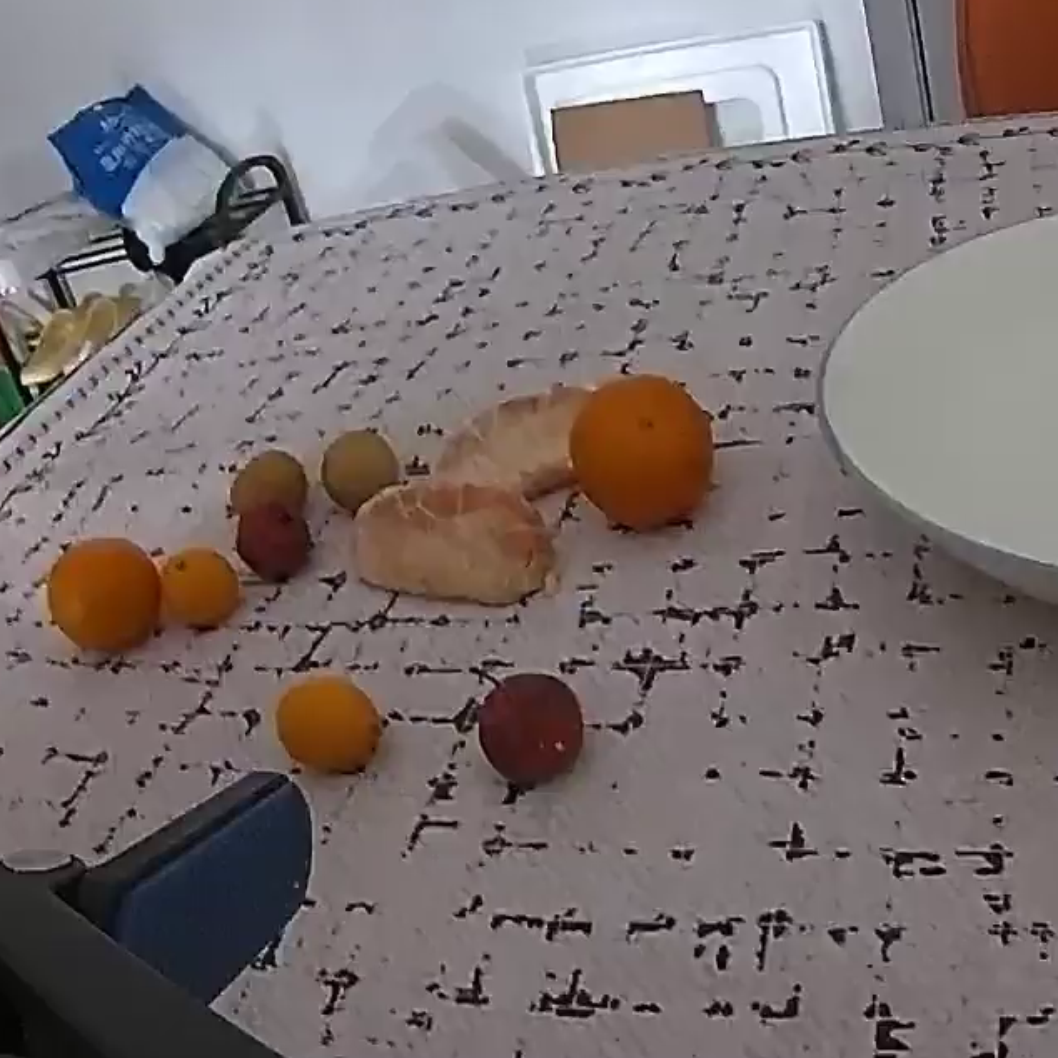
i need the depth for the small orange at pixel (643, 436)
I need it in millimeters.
339 mm.
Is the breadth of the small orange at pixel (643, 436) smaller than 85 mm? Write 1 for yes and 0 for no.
1
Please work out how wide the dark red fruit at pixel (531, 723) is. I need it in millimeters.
24 mm.
